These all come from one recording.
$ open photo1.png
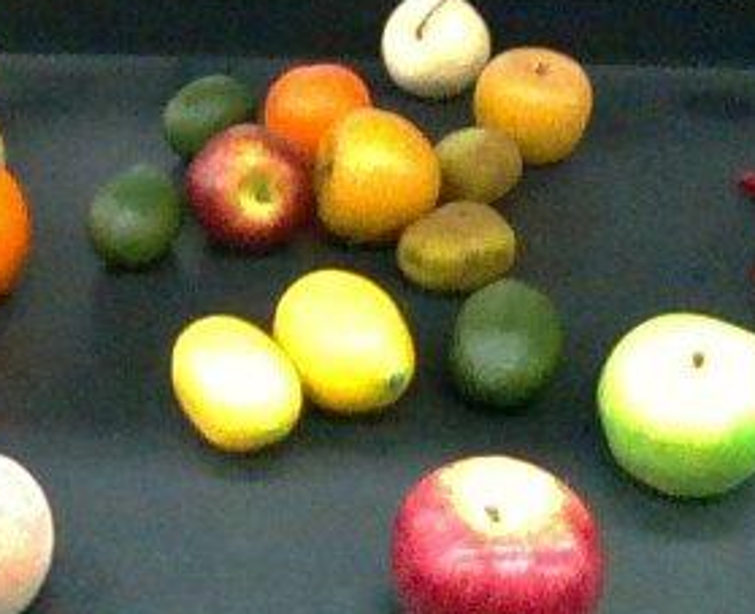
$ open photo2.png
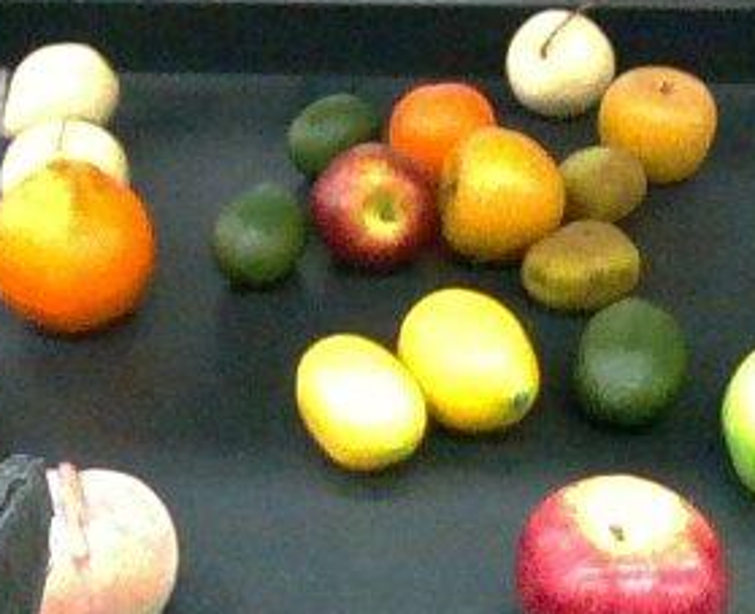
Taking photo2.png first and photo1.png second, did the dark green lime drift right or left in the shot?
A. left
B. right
A
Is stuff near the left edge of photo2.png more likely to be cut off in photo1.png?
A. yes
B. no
A
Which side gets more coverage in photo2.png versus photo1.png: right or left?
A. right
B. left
B
